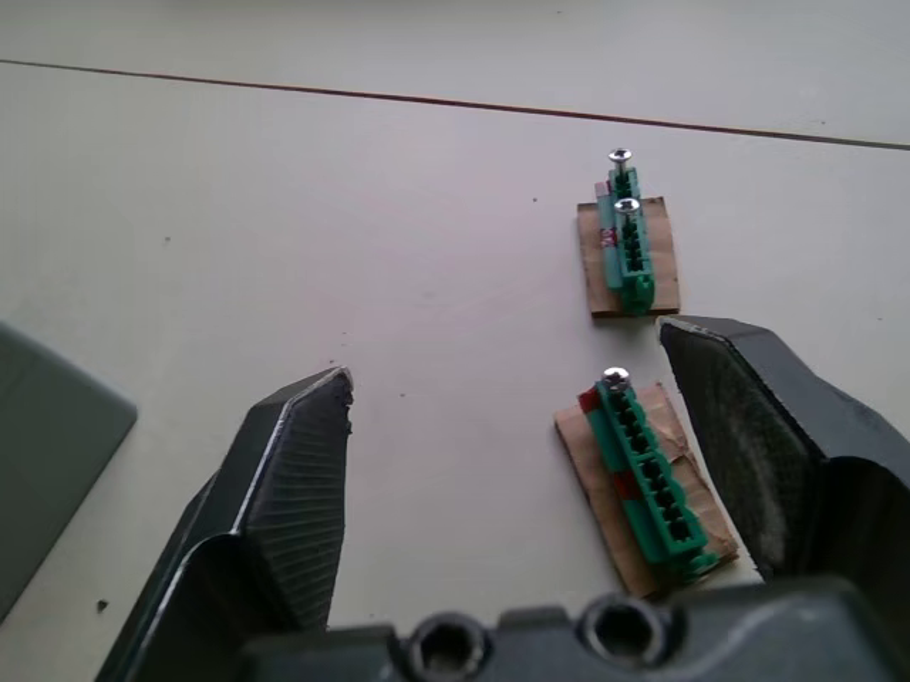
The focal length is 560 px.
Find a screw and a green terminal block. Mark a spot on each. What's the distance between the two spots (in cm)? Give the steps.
Screw: pixel (617, 377), depth ≈ 13.8 cm
Green terminal block: pixel (668, 532), depth ≈ 12.0 cm
Difference in the image plane ≈ 3.3 cm
Depth difference = 13.8 − 12.0 = 1.8 cm
Distance = √(difference in the image plane² + depth difference²) = √(3.3² + 1.8²) = 3.8 cm
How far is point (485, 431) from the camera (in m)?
0.15
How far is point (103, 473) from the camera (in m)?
0.18
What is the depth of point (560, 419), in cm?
15.1
